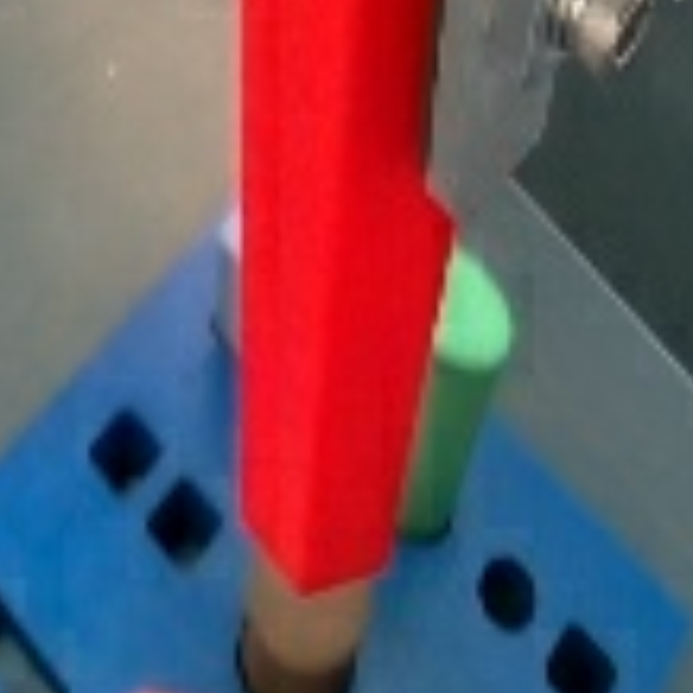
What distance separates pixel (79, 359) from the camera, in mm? Around 457 mm
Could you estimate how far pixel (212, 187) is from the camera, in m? Around 0.501 m
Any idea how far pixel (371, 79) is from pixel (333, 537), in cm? Around 10.8 cm
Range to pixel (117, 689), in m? Around 0.356 m
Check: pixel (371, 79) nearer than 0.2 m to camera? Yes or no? Yes
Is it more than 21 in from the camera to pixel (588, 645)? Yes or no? No
